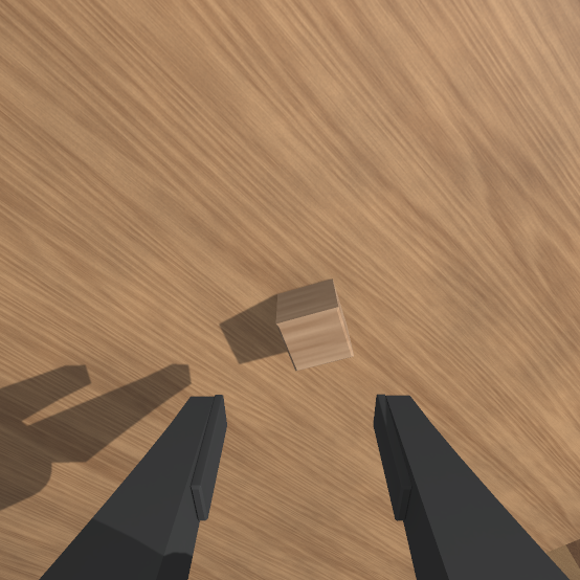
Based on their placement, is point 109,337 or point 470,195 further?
point 109,337

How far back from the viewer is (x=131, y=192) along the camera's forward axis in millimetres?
145

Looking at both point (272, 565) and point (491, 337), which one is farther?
point (272, 565)

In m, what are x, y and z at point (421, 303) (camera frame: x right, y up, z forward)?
(0.059, -0.006, 0.169)

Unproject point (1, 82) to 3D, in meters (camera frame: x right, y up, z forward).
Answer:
(-0.098, 0.070, 0.127)

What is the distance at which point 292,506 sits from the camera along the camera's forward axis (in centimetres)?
24.5

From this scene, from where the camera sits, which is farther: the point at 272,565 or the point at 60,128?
the point at 272,565

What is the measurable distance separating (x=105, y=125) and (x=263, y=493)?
0.22 metres

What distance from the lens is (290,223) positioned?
0.15 m

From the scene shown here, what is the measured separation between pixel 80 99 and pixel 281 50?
7.1 cm

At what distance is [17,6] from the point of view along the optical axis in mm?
117

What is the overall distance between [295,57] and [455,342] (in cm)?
14.0

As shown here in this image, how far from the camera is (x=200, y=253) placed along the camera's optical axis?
0.16 meters

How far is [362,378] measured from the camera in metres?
0.19

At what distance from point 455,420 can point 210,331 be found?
0.14 metres

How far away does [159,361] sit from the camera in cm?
18.6

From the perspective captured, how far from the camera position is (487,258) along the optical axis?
159 mm
